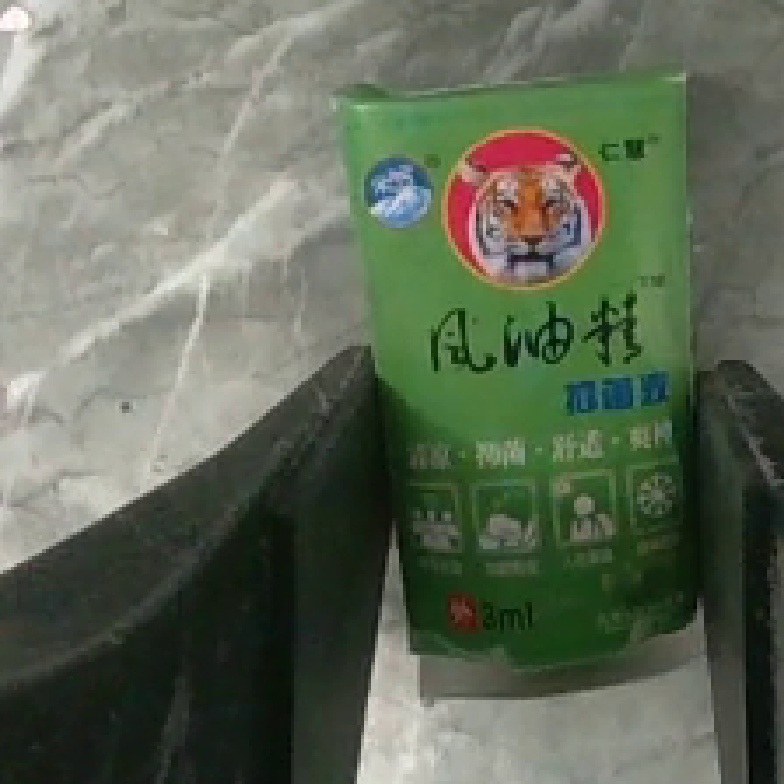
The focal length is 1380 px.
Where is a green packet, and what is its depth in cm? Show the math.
Location: (523, 211)
Opposite edges: (511, 85), (539, 669)
Apparent span = √((539 - 511)² + (669 - 85)²) = 585 px
Physical span ≈ 5.9 cm
Depth = focal length · physical span / apparent span = 1380 · 5.9 / 585 = 13.9 cm
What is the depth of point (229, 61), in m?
0.149
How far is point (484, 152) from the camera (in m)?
0.130
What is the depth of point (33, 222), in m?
0.150
